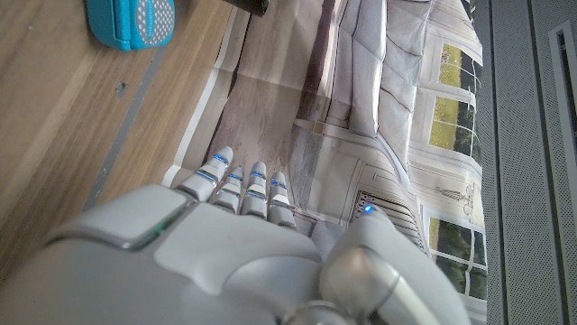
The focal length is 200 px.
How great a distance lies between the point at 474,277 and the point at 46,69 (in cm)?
87.3

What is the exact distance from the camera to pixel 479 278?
551mm

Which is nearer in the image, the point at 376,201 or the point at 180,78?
the point at 180,78

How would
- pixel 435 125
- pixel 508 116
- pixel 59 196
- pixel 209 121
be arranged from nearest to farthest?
pixel 59 196
pixel 209 121
pixel 435 125
pixel 508 116

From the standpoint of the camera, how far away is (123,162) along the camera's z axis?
0.817ft

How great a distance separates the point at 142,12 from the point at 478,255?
842 millimetres

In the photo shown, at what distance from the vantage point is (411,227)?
1.473 feet

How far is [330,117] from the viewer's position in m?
0.458

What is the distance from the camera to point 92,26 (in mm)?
156

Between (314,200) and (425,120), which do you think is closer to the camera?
(314,200)

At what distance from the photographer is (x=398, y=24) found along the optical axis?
0.665m

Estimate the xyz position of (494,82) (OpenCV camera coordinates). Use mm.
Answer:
(1387, -517, 1321)

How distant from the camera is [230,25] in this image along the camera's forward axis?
49.0cm

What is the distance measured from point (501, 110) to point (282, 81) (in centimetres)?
156.4

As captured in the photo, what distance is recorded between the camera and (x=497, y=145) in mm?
1204

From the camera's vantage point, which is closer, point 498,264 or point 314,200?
point 314,200

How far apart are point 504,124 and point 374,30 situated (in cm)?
123.4

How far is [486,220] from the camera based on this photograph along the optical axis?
45.18 inches

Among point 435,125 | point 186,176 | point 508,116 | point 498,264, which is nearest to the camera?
point 186,176

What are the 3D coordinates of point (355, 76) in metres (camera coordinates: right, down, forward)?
(0.177, -0.209, 0.497)

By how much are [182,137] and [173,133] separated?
0.149ft

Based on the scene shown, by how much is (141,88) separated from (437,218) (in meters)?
0.733

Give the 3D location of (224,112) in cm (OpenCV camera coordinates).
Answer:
(-14.1, -11.8, 46.4)
